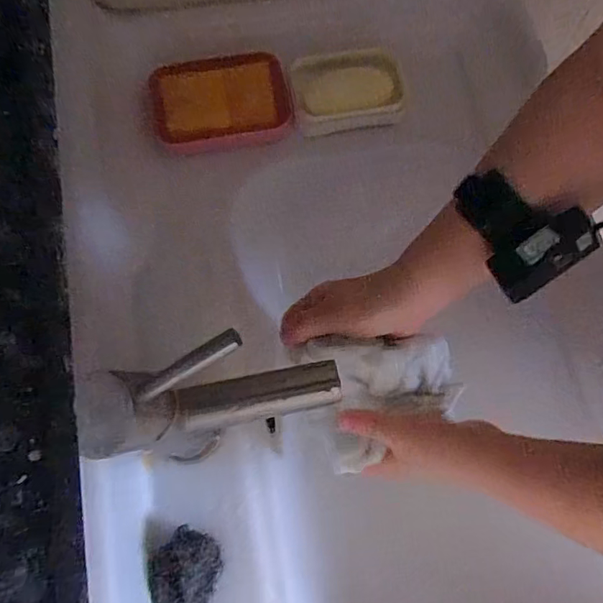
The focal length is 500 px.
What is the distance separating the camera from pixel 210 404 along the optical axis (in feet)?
1.05

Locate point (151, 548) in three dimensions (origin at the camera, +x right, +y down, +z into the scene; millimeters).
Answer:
(-110, 185, 384)

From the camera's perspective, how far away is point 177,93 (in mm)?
492

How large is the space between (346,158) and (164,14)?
0.23m

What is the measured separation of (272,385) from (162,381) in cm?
8.3

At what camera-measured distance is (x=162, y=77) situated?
498 mm

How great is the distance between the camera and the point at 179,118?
490mm

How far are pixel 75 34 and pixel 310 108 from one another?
0.792 feet

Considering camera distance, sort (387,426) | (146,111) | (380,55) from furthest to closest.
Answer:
1. (380,55)
2. (146,111)
3. (387,426)

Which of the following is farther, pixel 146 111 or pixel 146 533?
pixel 146 111

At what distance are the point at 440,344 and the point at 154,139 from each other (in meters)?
0.33

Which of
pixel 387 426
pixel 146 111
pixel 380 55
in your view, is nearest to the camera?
pixel 387 426

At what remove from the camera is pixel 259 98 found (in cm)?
49.6

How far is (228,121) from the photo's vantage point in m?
0.50

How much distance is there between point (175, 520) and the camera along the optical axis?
396mm

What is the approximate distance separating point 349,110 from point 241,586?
0.45 m

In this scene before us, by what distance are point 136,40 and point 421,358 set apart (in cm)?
44.0

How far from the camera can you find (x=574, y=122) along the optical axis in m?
0.32

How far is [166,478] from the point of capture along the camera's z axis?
412mm

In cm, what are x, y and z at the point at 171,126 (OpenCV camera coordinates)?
(-12.0, -16.6, 49.0)

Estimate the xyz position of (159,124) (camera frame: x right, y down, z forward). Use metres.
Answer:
(-0.130, -0.166, 0.487)

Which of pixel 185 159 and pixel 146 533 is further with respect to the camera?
pixel 185 159
